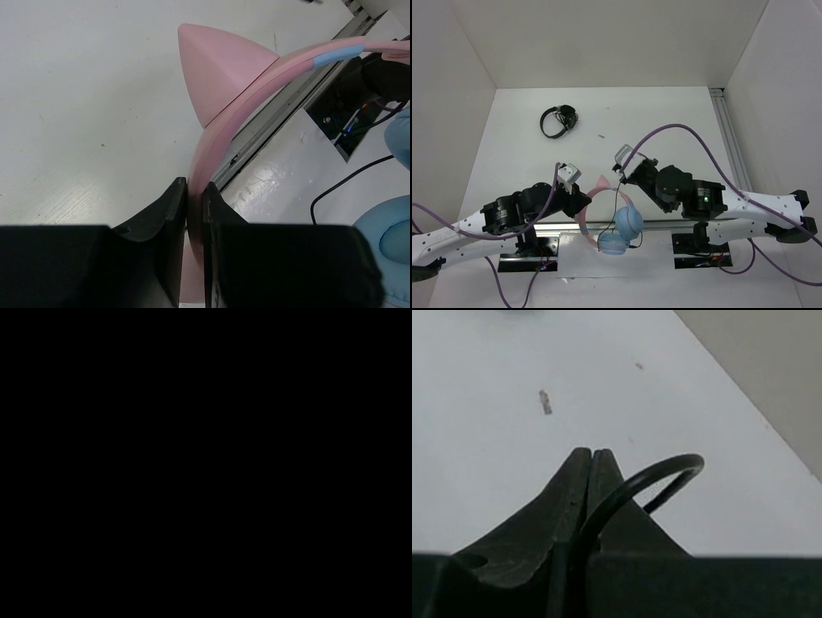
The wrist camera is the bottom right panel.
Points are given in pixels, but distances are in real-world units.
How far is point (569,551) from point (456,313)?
57.2 centimetres

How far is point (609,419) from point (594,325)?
13.9 centimetres

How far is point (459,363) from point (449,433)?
8.7 centimetres

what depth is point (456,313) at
59.6 centimetres

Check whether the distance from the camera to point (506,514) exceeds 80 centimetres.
no

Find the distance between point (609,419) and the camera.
65.5 centimetres

